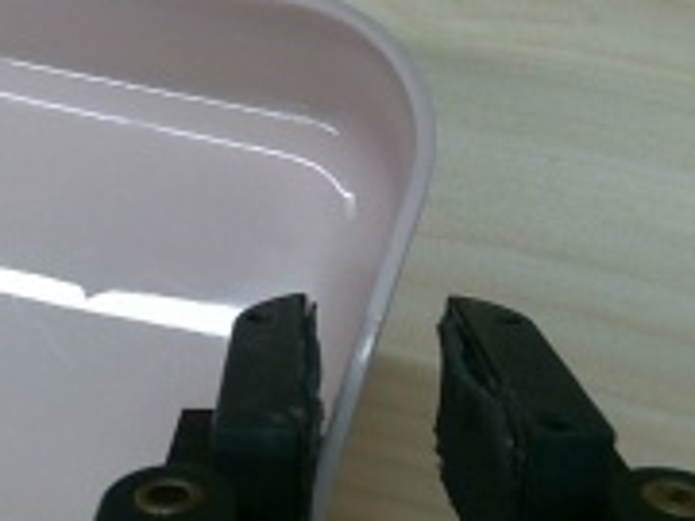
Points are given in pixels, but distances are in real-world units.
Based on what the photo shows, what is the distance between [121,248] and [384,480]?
0.272 feet

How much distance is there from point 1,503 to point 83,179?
0.228 feet

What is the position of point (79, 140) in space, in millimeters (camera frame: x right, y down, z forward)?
(-59, -26, 182)

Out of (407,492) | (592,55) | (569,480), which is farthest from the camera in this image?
(592,55)

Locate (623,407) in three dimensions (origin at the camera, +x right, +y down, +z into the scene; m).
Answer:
(0.064, 0.034, 0.197)

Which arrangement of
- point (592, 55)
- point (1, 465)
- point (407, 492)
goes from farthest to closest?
point (592, 55) > point (407, 492) > point (1, 465)

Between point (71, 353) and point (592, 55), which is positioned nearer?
point (71, 353)

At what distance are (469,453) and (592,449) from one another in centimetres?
1.7

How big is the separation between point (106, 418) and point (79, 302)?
0.083 feet

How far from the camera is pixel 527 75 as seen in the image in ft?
0.724

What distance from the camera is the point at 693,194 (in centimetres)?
20.7

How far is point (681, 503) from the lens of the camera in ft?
0.236

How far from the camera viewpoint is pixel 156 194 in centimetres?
17.8

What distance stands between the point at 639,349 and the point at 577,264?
25 millimetres

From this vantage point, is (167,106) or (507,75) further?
(507,75)

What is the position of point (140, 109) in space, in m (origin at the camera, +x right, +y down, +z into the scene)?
(-0.045, -0.032, 0.182)

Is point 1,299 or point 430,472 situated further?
point 430,472

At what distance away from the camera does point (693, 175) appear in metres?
0.208

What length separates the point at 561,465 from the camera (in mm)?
74

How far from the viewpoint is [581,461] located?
0.074 m

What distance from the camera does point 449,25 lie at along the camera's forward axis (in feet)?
0.745

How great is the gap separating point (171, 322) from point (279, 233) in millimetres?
29

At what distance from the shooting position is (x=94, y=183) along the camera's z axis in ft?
0.589
